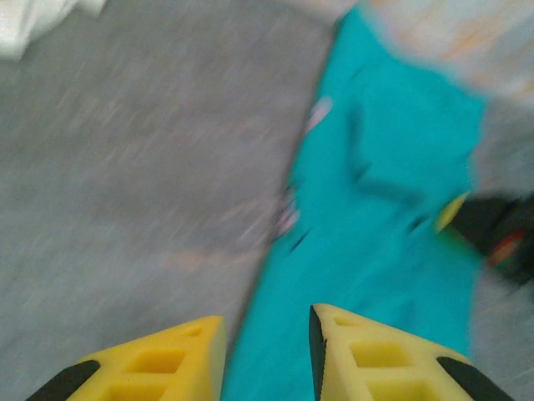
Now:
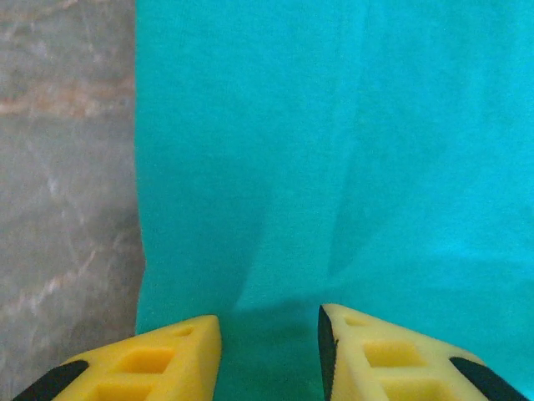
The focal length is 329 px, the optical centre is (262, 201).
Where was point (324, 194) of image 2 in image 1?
[284, 313]
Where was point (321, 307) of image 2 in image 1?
on the gripper
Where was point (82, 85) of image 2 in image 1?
[196, 253]
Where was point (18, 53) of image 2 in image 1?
[177, 239]
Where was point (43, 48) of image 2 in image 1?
[185, 237]
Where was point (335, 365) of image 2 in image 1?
on the gripper
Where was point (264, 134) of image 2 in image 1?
[263, 284]
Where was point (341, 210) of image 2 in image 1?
[291, 322]
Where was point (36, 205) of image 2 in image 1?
[170, 299]
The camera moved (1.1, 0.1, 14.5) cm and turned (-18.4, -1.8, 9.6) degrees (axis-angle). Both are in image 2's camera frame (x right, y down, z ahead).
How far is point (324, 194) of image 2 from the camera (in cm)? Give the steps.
Match in image 1: (284, 313)
Lens distortion: small
Without the rotation = (284, 313) rotated by (18.4, 1.8, -9.6) degrees = (302, 198)
Parallax in x = 302 - 324 = -22 px
Pixels from centre = 302 - 262 = 40 px
Depth = (focal length · move right - pixels from centre · move ahead) / parallax = (329 · 1.1 - 40 · 14.5) / (-22) = (361.9 - 580) / (-22) = -218.1 / (-22) = 9.9 cm
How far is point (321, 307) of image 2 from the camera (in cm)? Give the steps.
Match in image 1: it moves with the camera, so can't triangulate
Depth by eye ≈ 9.2 cm
